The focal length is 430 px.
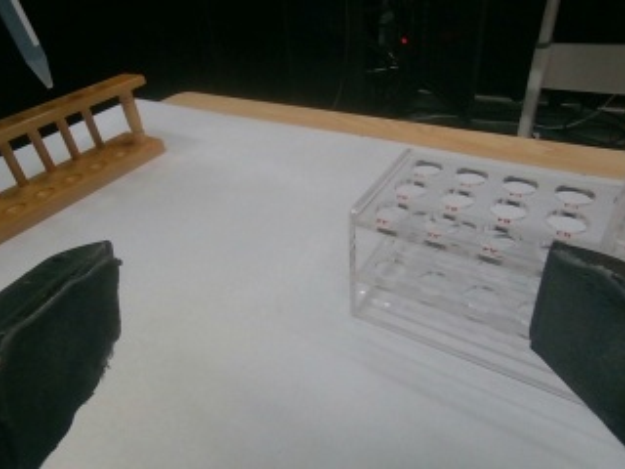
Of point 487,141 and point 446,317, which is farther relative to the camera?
point 487,141

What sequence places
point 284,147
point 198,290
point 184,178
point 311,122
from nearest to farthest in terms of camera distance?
point 198,290 → point 184,178 → point 284,147 → point 311,122

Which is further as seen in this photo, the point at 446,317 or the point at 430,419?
the point at 446,317

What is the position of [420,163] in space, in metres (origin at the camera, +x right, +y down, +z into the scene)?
(0.063, -0.042, 0.254)

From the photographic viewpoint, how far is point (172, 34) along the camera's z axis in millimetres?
1489

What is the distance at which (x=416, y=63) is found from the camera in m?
2.062

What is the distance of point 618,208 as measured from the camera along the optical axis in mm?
184

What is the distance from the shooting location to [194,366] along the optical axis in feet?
0.763

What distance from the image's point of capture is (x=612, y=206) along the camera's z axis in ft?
0.672

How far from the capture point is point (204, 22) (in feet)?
4.919

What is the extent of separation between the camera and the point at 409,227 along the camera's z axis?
0.204 metres

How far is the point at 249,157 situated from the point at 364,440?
1.033 feet

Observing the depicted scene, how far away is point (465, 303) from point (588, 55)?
1.558 meters

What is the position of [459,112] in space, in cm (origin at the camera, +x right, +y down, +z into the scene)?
(57.2, -47.7, 170.0)

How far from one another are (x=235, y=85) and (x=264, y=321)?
5.097 ft

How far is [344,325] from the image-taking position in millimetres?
249

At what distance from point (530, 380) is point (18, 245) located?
38.3 cm

